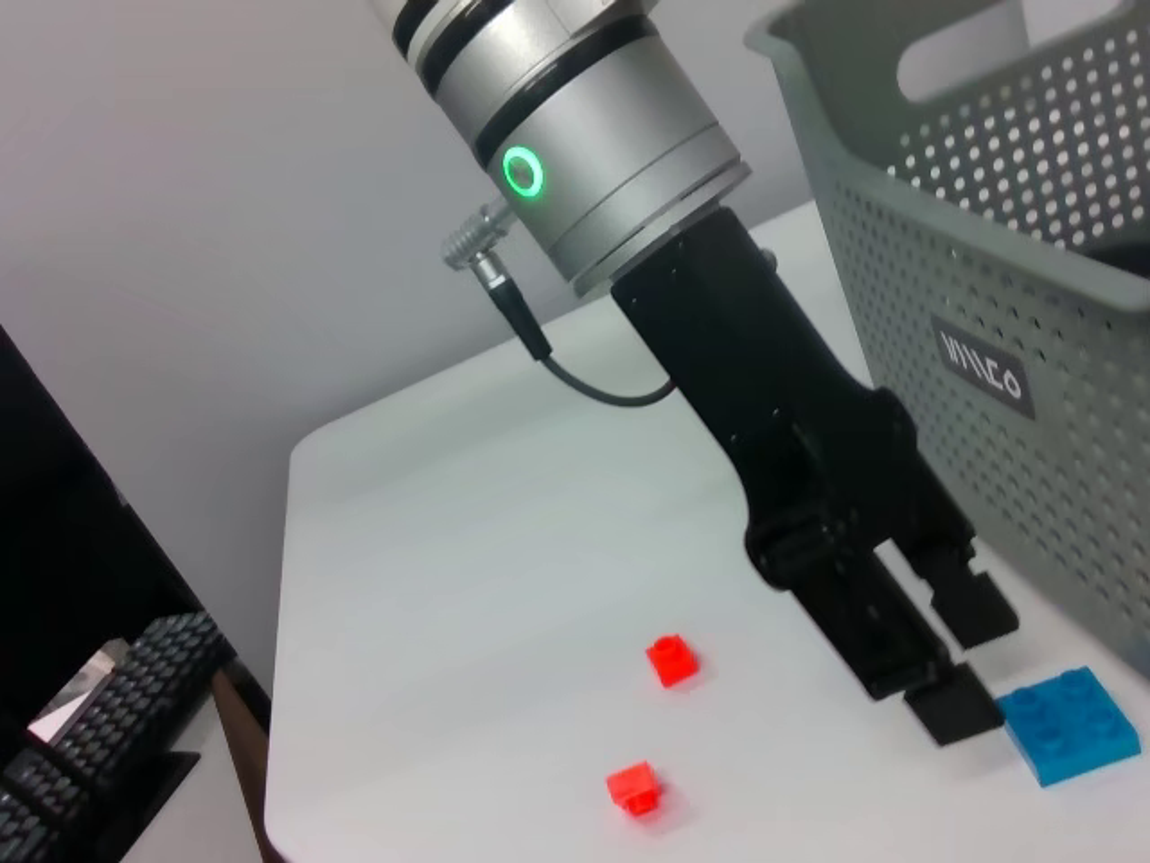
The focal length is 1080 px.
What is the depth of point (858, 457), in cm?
31.0
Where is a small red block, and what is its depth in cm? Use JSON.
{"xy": [672, 660], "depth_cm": 43.8}
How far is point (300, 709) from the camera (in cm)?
52.6
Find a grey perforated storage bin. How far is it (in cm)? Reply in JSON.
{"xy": [983, 333], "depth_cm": 33.7}
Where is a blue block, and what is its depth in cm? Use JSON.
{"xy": [1068, 727], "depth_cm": 34.4}
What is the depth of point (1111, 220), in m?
0.543
